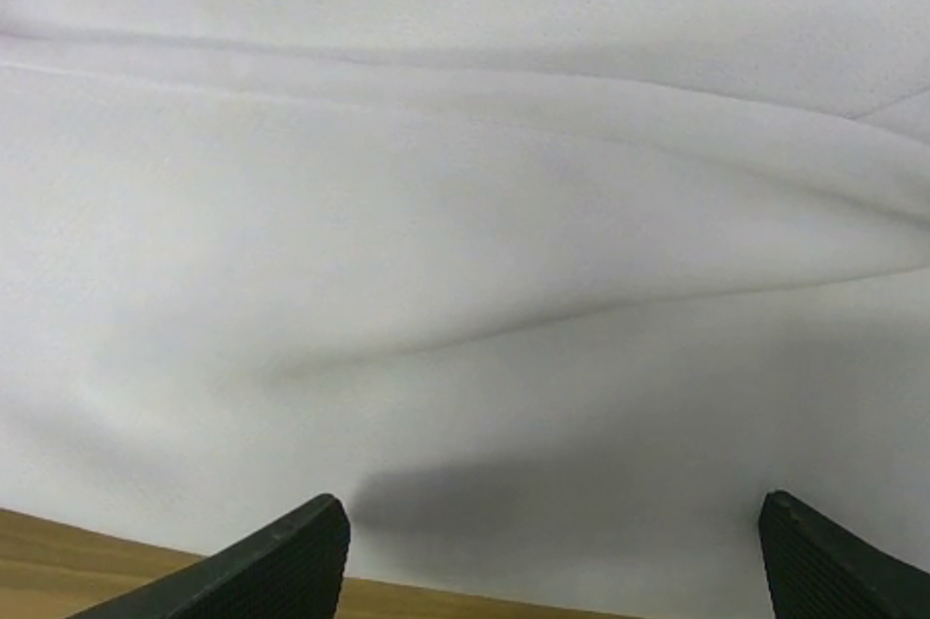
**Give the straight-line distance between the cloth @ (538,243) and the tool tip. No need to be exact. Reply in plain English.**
Right now, the cloth is 2 inches from the gripper tips.

